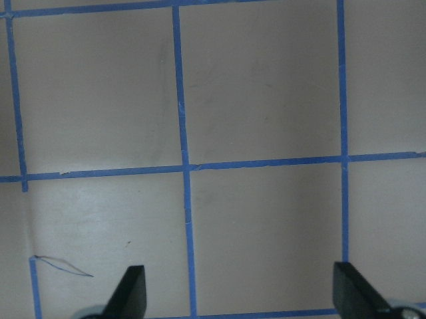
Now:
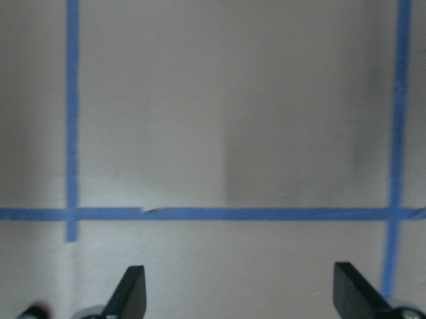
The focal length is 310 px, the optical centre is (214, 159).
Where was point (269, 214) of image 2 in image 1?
[125, 171]
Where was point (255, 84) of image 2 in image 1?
[111, 106]
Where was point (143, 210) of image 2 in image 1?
[60, 173]
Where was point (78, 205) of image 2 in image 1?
[26, 173]
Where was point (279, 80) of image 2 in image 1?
[123, 103]
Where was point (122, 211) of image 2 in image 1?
[49, 175]
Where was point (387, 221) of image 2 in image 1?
[185, 172]
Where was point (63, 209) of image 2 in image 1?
[19, 175]
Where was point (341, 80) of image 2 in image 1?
[154, 101]
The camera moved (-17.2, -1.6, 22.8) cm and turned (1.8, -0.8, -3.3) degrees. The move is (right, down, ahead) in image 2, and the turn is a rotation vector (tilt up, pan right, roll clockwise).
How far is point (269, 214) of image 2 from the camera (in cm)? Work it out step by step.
In image 1: (125, 171)
Lens distortion: small
With the camera's turn undone = (125, 171) rotated by (-1.8, 0.8, 3.3) degrees = (129, 176)
Disparity in x = 129 - 269 = -140 px
Pixels from centre = 129 - 214 = -85 px
Depth = (focal length · move right - pixels from centre · move ahead) / disparity = (310 · (-17.2) - (-85) · 22.8) / (-140) = (-5332 - (-1938)) / (-140) = -3394 / (-140) = 24.2 cm
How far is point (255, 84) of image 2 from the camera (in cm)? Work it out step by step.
In image 1: (111, 106)
Lens distortion: small
With the camera's turn undone = (111, 106) rotated by (-1.8, 0.8, 3.3) degrees = (119, 111)
Disparity in x = 119 - 255 = -136 px
Pixels from centre = 119 - 214 = -95 px
Depth = (focal length · move right - pixels from centre · move ahead) / disparity = (310 · (-17.2) - (-95) · 22.8) / (-136) = (-5332 - (-2166)) / (-136) = -3166 / (-136) = 23.3 cm
